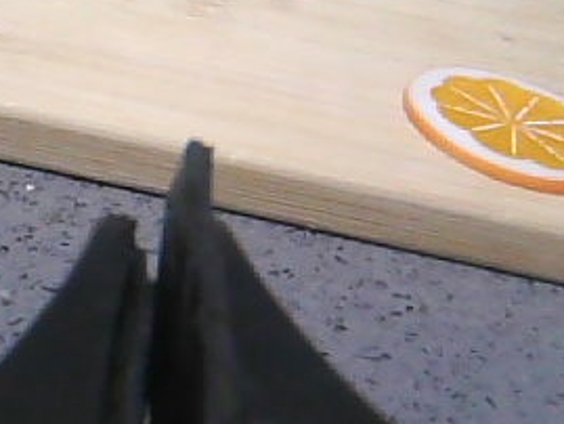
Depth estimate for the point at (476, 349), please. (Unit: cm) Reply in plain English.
It's 23.9 centimeters away.
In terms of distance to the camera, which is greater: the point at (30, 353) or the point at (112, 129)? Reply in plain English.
The point at (112, 129) is farther.
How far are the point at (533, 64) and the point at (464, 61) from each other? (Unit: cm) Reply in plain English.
Estimated: 2.5 centimeters.
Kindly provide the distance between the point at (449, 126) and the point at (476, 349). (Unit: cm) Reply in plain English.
The distance is about 6.4 centimeters.
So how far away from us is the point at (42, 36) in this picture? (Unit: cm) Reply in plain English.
27.5 centimeters or so.
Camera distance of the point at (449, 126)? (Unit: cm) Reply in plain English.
About 27.7 centimeters from the camera.
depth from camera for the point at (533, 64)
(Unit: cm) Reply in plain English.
33.3 centimeters.
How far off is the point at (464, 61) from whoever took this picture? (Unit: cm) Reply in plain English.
It's about 32.3 centimeters away.
